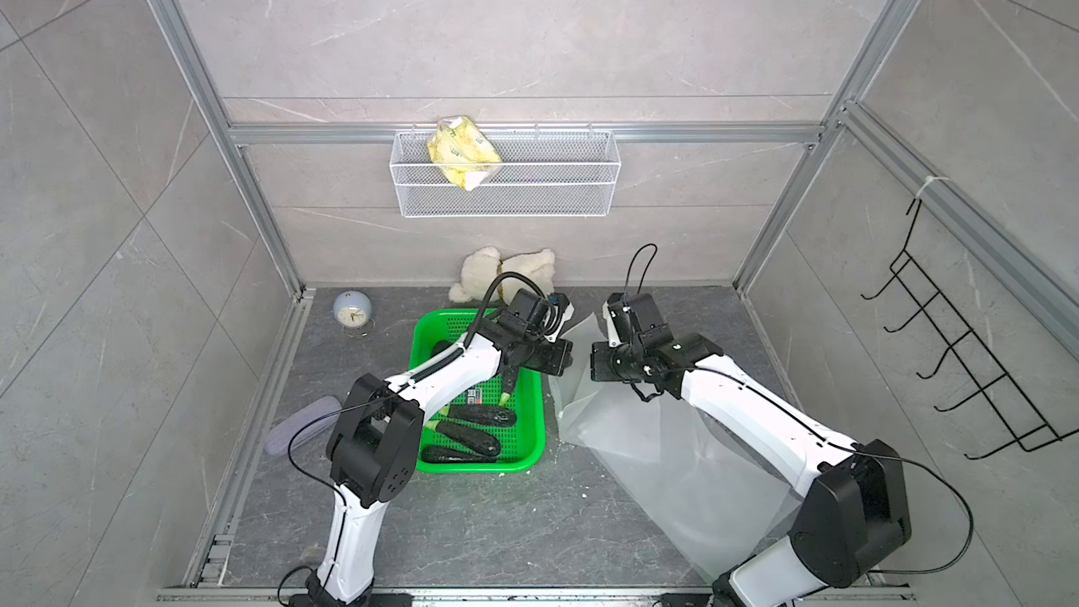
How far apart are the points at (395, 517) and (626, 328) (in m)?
0.543
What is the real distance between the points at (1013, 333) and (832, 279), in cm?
34.5
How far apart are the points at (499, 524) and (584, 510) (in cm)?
16.0
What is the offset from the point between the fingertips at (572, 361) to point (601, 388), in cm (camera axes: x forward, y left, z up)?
-8.0, -3.9, -4.2
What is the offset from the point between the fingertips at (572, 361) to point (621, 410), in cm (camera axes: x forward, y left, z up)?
5.5, -11.0, -10.6
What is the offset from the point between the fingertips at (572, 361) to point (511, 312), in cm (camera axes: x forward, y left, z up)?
-16.6, 12.5, 9.2
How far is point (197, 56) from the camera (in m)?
0.822
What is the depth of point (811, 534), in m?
0.463
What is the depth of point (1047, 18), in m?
0.585
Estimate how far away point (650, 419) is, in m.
0.968
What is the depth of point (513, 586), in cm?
78.5
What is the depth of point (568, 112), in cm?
92.1
